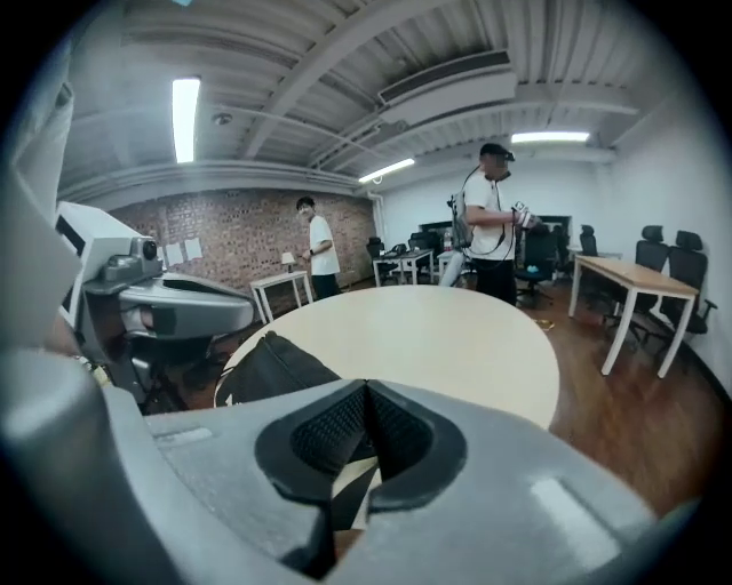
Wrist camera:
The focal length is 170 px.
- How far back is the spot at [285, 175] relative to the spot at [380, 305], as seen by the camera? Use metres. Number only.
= 1.69
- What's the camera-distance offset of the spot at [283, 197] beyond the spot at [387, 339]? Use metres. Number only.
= 2.26
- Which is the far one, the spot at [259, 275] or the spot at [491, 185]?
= spot at [259, 275]
